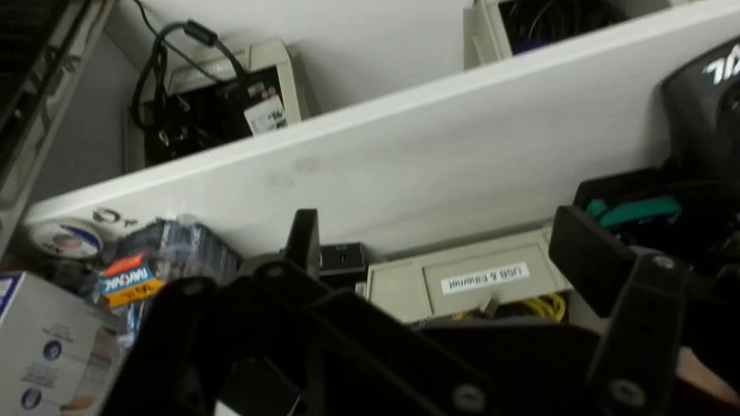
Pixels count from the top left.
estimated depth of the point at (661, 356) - 7.4cm
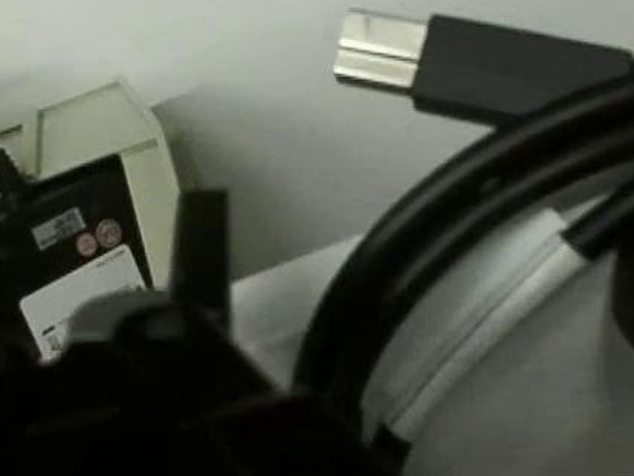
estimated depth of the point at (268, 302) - 17.9cm
